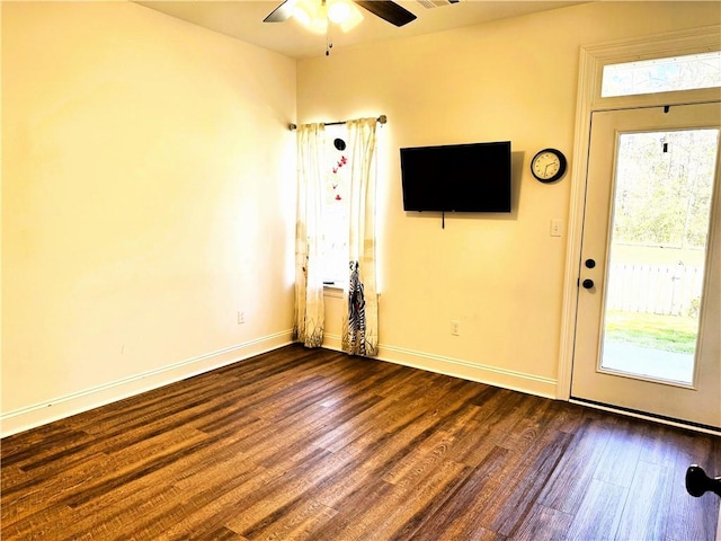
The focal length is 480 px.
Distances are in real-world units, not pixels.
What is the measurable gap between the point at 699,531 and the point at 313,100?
4.29m

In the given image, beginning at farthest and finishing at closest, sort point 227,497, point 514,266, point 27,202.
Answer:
point 514,266, point 27,202, point 227,497

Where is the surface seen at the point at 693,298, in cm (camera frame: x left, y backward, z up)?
(-217, -311, -18)

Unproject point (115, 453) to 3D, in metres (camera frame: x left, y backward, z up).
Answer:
(1.42, -2.76, -1.06)

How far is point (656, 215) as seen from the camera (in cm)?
317

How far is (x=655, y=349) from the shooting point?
3256mm

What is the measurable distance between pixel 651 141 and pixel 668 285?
96cm

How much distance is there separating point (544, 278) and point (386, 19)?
2.15 metres

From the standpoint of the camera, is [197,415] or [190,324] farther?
[190,324]

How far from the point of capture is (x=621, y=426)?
3189mm

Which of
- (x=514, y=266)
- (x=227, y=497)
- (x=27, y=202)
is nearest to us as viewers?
(x=227, y=497)

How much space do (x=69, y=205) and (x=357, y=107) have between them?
2.52 meters

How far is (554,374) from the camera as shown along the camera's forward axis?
3635 mm

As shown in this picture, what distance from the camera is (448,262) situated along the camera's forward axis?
4.05 meters

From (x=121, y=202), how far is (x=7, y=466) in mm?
1764

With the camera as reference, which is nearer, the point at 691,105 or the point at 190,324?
the point at 691,105

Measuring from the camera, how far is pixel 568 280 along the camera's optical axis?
350 cm

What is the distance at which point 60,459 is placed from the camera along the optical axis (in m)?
2.68

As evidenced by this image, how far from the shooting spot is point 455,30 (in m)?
3.80

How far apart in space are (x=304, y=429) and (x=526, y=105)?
2.83 metres

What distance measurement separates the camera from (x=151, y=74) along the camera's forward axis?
11.5 ft

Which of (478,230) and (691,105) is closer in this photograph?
(691,105)

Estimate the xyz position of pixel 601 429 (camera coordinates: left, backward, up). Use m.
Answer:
(-1.58, -3.14, -1.05)
